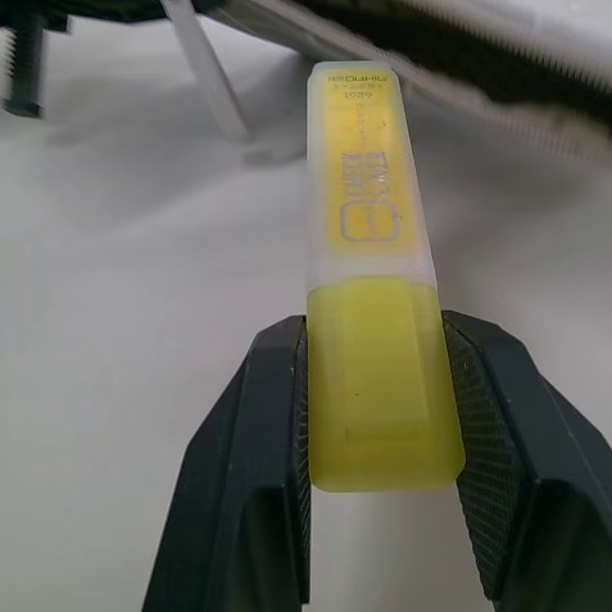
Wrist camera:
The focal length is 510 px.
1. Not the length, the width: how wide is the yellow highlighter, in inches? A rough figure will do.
Approximately 1 inch.
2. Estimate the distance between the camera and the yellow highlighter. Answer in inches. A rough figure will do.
Approximately 3 inches.
